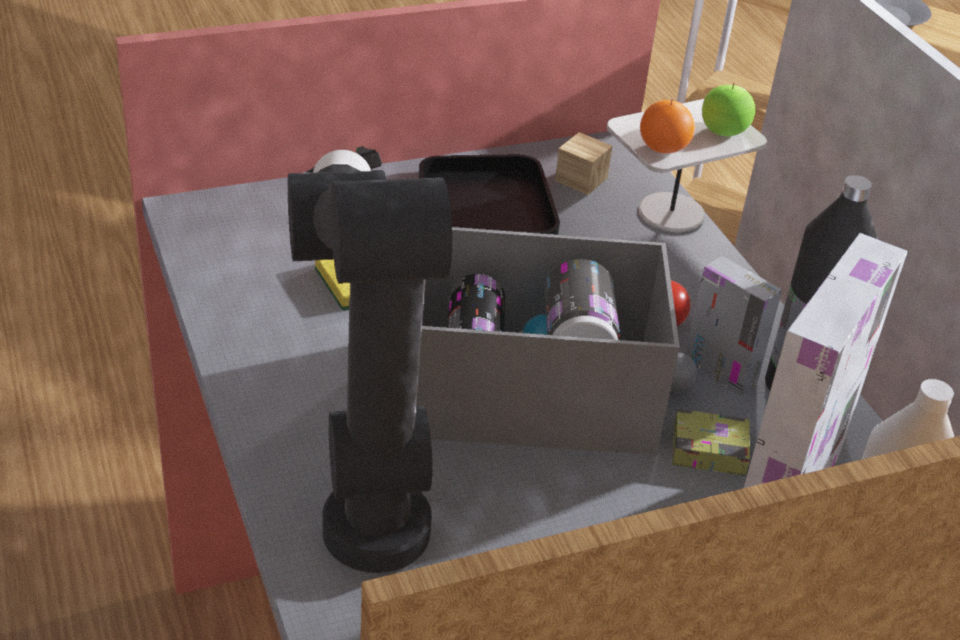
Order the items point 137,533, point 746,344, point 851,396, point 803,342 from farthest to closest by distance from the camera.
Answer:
point 137,533, point 746,344, point 851,396, point 803,342

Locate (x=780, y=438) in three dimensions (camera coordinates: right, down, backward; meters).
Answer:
(0.311, 0.123, -1.413)

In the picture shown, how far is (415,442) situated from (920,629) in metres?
0.515

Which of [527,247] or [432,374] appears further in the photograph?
[527,247]

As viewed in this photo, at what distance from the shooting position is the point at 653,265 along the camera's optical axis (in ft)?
5.581

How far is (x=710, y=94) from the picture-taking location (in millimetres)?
1920

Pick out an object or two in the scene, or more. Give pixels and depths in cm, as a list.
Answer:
- tray (496, 192): 204.5 cm
- box (732, 324): 168.7 cm

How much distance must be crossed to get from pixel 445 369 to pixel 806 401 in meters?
0.415

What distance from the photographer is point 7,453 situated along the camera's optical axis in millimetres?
2774

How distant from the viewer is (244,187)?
2013 millimetres

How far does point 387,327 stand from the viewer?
126.1 cm

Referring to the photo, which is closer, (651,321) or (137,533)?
(651,321)

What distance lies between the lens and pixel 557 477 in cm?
159.7

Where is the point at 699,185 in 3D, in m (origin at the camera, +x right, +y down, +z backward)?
(0.512, -0.314, -3.181)

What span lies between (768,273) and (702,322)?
2.432 feet

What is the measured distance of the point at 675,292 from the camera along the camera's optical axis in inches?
70.55

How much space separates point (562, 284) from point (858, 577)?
0.594m

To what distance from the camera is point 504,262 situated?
1704mm
